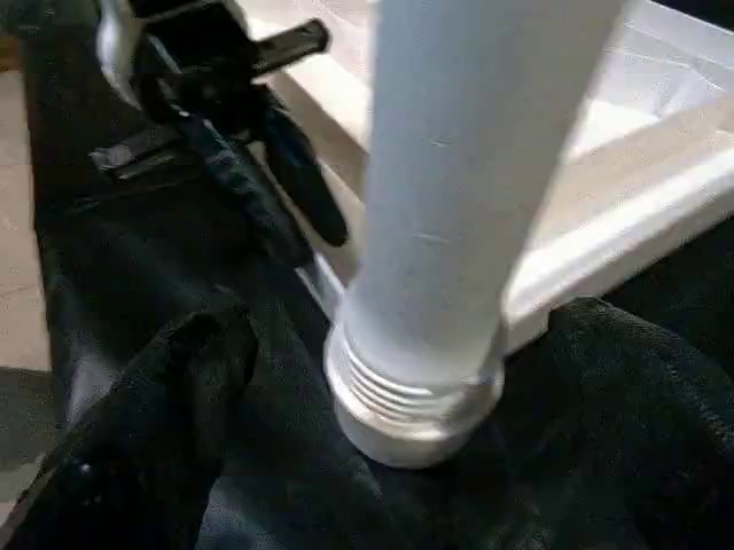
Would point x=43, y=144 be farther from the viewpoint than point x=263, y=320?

yes

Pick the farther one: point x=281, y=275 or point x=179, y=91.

point x=281, y=275

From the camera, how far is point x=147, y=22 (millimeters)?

191

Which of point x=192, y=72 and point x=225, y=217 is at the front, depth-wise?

point x=192, y=72

